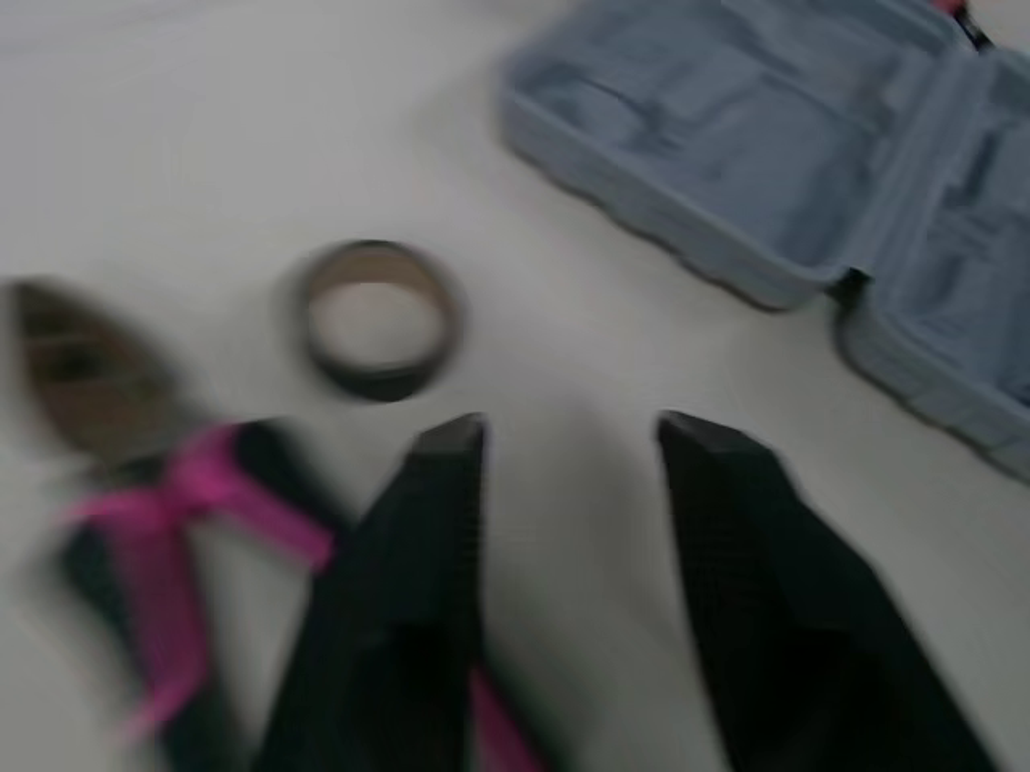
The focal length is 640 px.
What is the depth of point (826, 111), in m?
0.23
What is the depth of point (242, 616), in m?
0.12
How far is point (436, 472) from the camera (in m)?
0.07
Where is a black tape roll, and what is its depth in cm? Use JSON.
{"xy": [351, 264], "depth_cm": 16.7}
